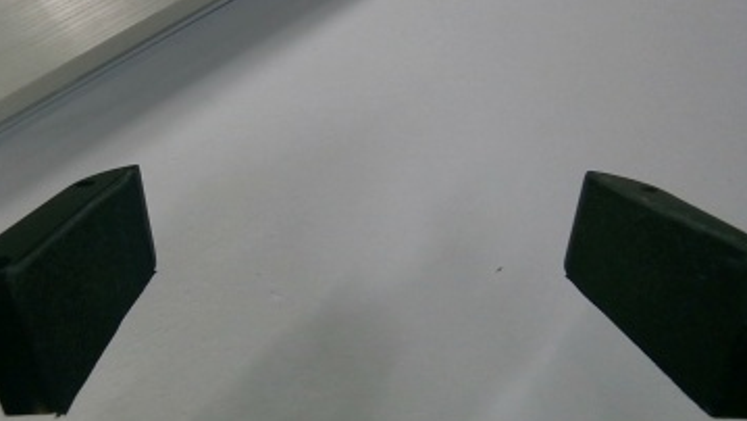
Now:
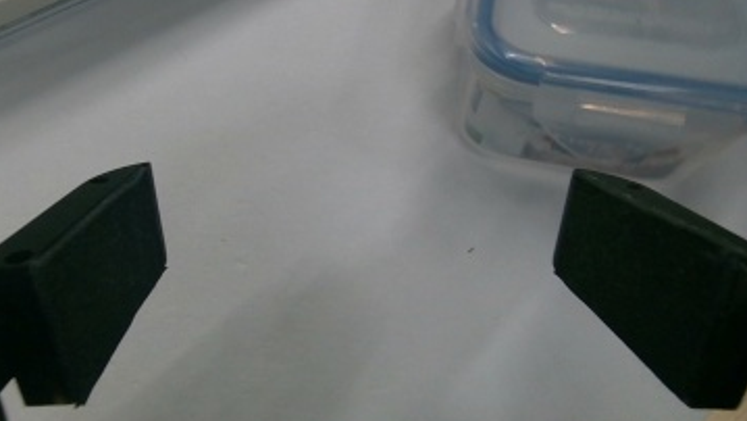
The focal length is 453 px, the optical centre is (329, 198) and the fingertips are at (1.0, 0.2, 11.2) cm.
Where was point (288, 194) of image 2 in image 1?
[317, 226]
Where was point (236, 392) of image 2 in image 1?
out of view
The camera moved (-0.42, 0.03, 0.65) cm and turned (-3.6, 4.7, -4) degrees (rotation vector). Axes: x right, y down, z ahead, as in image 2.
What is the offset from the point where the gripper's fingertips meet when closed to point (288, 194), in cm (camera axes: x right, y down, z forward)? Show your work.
Match in image 1: (317, 226)
Lens distortion: small
With the camera's turn undone = (317, 226) rotated by (3.6, -4.7, 4) degrees = (279, 195)
Shift in x = 279 - 288 = -9 px, too small to triangulate
Estimated depth ~ 15.7 cm
Right of the camera = (x - centre x) * depth / focal length = (288 - 329) * 15.7 / 453 = -1.4 cm
Down from the camera = (y - centre y) * depth / focal length = (194 - 198) * 15.7 / 453 = -0.1 cm
From the fingertips = (right, down, depth) - fingertips = (-1.4, -0.1, 15.7) - (1.0, 0.2, 11.2) = (-2.4, -0.3, 4.5) cm
Between the fingers? no
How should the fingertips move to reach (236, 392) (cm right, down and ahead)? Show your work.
Match in image 1: out of view, so can't triangulate
Estimated depth ~ 12.5 cm
Right of the camera = (x - centre x) * depth / focal length = (236 - 329) * 12.5 / 453 = -2.6 cm
Down from the camera = (y - centre y) * depth / focal length = (392 - 198) * 12.5 / 453 = 5.4 cm
From the fingertips = (right, down, depth) - fingertips = (-2.6, 5.4, 12.5) - (1.0, 0.2, 11.2) = (-3.6, 5.2, 1.3) cm
Between the fingers? no
